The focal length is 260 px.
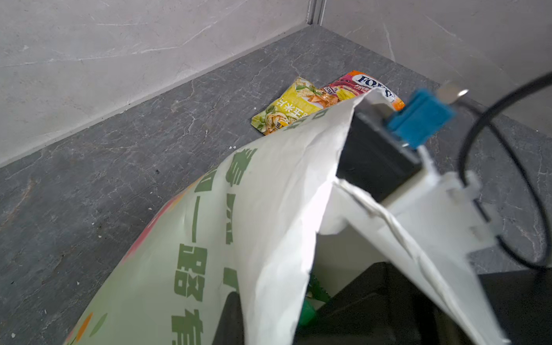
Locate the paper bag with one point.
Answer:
(155, 282)

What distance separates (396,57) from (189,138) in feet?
1.90

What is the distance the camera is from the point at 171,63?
540mm

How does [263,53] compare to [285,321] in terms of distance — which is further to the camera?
[263,53]

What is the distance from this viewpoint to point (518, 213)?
0.44 meters

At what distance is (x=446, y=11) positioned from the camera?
60.3cm

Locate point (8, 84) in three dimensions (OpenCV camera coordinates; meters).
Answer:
(-0.416, -0.128, 0.356)

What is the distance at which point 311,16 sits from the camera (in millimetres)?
786

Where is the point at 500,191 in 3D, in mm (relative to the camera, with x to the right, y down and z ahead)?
(348, 27, 460)

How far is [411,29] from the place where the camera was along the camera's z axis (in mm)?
663

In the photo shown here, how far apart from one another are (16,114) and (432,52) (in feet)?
2.83

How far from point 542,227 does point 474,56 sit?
362mm

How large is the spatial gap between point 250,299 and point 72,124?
0.54 meters

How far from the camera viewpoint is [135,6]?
0.43m

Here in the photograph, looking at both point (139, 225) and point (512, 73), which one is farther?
point (512, 73)

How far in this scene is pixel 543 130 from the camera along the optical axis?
60.1 centimetres

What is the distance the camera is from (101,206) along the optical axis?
36.7cm

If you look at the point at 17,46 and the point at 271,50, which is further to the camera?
the point at 271,50
